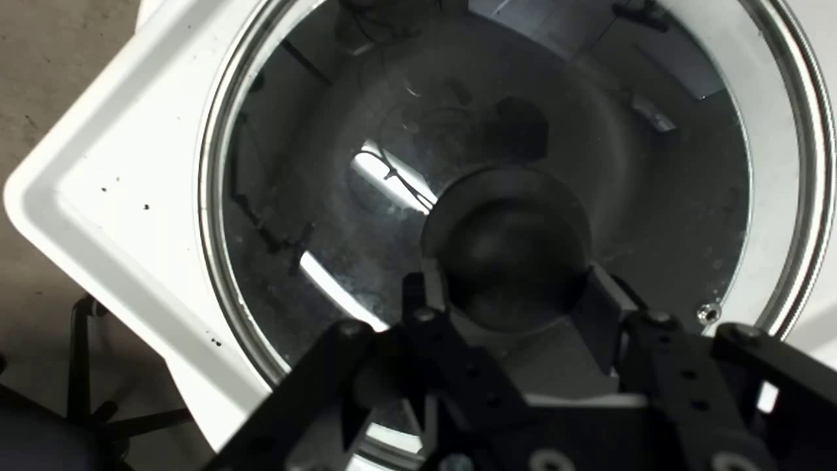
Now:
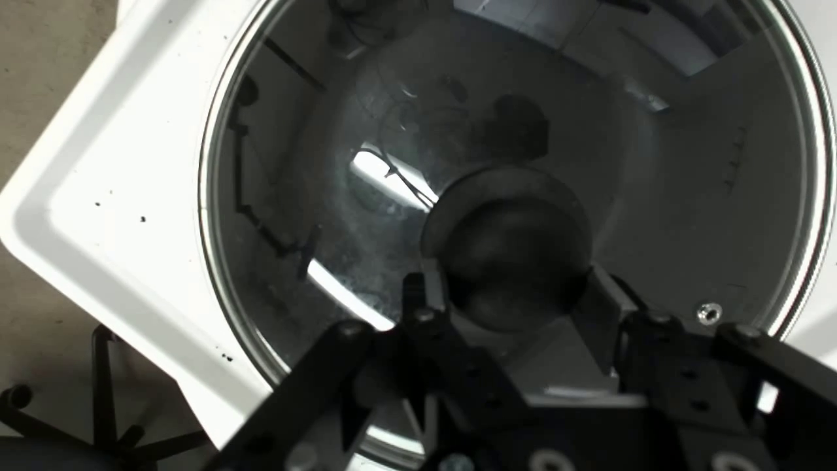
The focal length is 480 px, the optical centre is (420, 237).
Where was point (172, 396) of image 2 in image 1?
[149, 373]
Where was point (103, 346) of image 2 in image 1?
[83, 320]
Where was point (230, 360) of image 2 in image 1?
[219, 344]
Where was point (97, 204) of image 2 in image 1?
[103, 189]
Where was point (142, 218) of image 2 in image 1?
[146, 206]
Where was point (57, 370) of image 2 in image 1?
[34, 341]
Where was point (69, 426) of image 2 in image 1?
[42, 397]
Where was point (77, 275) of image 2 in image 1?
[79, 255]
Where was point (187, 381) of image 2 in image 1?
[177, 362]
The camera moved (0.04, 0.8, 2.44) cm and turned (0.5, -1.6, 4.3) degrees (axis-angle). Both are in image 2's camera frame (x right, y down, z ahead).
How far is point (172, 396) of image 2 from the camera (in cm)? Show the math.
In image 1: (149, 373)
Lens distortion: small
Without the rotation = (149, 373) rotated by (-0.5, 1.6, -4.3) degrees = (177, 395)
Parallax in x = 177 − 172 = 5 px, too small to triangulate
Depth by eye ≈ 153.3 cm
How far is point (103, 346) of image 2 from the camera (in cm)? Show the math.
In image 1: (83, 320)
Lens distortion: small
Without the rotation = (83, 320) rotated by (-0.5, 1.6, -4.3) degrees = (109, 347)
Parallax in x = 109 − 103 = 6 px, too small to triangulate
Depth by eye ≈ 140.0 cm
